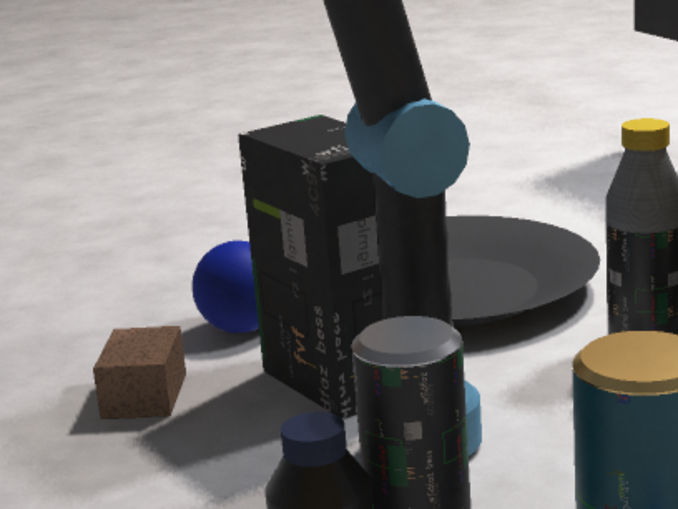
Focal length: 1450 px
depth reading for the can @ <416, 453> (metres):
0.683
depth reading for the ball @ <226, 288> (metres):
1.019
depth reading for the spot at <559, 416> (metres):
0.890
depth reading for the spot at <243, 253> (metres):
1.029
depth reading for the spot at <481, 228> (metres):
1.175
